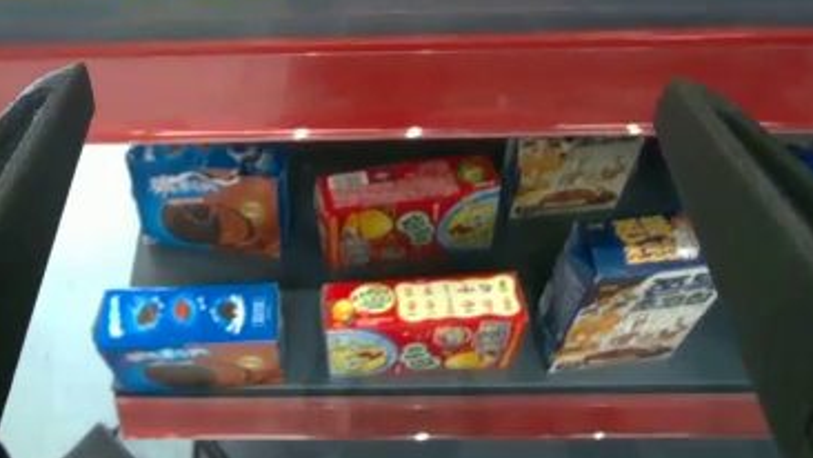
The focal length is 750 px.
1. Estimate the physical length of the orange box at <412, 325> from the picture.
0.143 meters
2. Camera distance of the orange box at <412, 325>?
0.531 meters
